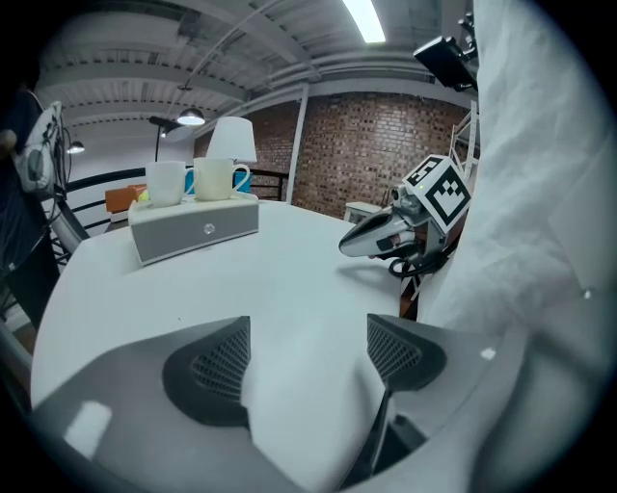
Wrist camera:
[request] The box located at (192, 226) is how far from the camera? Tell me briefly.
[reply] Maybe 20.1 cm.
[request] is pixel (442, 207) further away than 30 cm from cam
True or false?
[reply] false
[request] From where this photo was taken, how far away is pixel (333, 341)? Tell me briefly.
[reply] Looks like 12.2 cm.
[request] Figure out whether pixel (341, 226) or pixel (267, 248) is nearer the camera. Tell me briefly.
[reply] Closer: pixel (267, 248)
